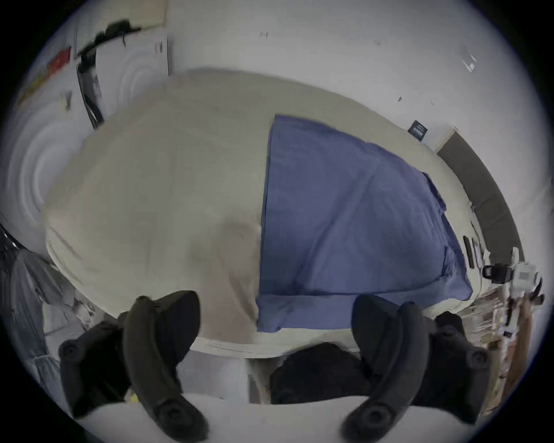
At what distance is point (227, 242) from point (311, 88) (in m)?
0.934

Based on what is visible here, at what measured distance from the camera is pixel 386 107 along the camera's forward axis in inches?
31.37

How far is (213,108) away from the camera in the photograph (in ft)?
1.201

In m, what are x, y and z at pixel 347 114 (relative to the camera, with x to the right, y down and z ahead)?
(0.297, -0.456, 0.554)

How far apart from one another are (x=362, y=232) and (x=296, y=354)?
233 mm

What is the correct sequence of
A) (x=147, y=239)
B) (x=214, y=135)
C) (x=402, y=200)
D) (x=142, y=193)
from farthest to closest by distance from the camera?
(x=402, y=200)
(x=214, y=135)
(x=142, y=193)
(x=147, y=239)

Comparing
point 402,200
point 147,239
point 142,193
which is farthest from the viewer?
point 402,200

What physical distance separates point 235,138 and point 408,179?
0.537 meters

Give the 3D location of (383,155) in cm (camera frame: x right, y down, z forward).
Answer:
(35.2, -22.0, 44.0)

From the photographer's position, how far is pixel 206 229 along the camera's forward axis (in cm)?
22.0

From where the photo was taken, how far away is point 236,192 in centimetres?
25.6

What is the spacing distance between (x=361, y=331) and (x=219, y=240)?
0.649 ft

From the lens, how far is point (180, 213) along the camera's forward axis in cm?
22.1

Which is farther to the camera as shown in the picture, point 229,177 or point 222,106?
point 222,106

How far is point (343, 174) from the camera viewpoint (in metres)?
0.330

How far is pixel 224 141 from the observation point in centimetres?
30.5

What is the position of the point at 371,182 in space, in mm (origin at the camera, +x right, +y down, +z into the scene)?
(226, -96, 346)

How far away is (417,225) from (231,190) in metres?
0.445

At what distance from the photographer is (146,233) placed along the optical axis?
196 mm

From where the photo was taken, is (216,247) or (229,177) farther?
(229,177)

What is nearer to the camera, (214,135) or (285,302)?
(285,302)

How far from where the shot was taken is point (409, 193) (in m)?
0.379

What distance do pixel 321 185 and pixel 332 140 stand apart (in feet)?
0.617
